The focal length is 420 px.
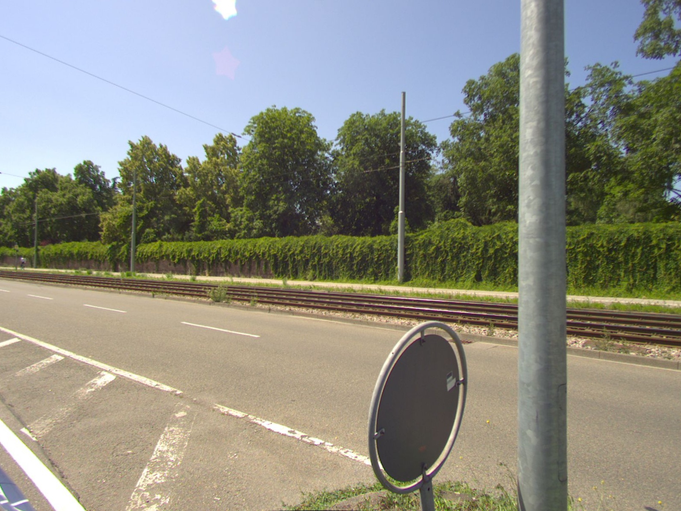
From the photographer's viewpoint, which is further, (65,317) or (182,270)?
(182,270)

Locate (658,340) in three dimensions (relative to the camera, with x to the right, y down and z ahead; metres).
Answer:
(6.03, 1.58, 8.36)

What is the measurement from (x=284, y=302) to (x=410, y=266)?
9.22 meters

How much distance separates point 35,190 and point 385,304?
78.5 m

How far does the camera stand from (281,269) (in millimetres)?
29843

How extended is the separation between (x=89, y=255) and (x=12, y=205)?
4287cm

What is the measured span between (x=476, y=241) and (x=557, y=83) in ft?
67.2

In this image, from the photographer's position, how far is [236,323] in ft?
33.6

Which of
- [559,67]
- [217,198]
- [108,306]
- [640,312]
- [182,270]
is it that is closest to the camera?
[559,67]

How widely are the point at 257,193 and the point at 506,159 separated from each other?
65.3ft

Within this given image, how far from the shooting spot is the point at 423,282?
73.8 feet

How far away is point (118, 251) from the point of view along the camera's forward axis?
149ft

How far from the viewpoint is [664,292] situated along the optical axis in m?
16.6

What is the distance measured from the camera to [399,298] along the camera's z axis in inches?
704

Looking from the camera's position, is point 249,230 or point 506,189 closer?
point 506,189

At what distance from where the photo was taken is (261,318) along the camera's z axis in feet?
37.5

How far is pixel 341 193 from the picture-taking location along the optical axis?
33970 millimetres

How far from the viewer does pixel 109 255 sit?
46687 mm

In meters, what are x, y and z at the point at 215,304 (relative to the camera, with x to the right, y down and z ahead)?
(-4.28, 1.62, 14.28)

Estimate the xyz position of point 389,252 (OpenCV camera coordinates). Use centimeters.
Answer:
(277, -18, 2437)

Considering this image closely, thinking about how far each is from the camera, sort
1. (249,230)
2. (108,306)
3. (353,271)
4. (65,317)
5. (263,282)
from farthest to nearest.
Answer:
(249,230)
(263,282)
(353,271)
(108,306)
(65,317)

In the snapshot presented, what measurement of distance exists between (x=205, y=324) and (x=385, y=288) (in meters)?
13.4

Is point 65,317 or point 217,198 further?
point 217,198
